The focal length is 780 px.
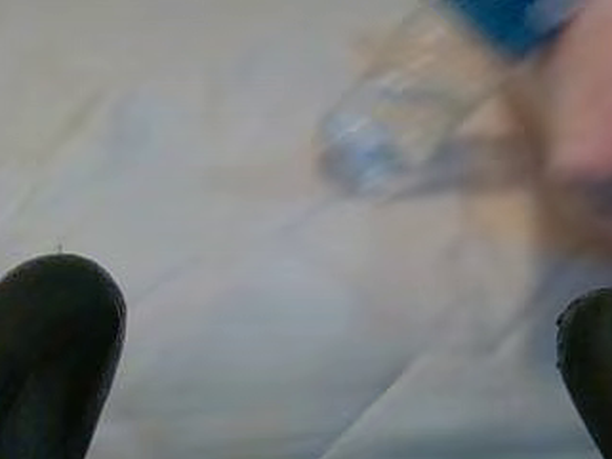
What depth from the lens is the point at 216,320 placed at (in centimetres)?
33.9

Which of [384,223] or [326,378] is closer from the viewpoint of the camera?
[326,378]

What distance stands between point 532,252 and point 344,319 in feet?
0.35

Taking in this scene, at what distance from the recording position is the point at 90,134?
461 mm

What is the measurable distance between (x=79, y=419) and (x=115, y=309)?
16 mm

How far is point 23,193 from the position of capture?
1.316ft

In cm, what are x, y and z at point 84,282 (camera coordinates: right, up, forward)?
(-2.7, -0.7, 9.5)

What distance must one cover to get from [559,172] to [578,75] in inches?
2.20

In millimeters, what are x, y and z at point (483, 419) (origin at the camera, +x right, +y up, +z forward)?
(77, -83, 335)

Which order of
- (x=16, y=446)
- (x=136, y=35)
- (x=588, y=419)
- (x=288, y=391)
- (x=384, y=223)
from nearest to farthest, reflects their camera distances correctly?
(x=16, y=446), (x=588, y=419), (x=288, y=391), (x=384, y=223), (x=136, y=35)

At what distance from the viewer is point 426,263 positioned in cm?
37.7

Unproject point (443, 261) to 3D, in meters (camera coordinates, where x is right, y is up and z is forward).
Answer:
(0.067, -0.016, 0.379)

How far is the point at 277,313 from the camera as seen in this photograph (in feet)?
1.14

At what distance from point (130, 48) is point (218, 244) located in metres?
0.27

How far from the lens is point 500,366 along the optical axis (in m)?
0.34

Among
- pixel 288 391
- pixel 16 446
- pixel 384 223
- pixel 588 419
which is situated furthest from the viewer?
pixel 384 223

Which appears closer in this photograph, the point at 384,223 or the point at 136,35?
the point at 384,223

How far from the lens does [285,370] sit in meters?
0.33

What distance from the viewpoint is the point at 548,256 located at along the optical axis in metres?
0.38

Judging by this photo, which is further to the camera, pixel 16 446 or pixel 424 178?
pixel 424 178

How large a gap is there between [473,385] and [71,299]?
277 millimetres

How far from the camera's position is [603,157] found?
0.29m
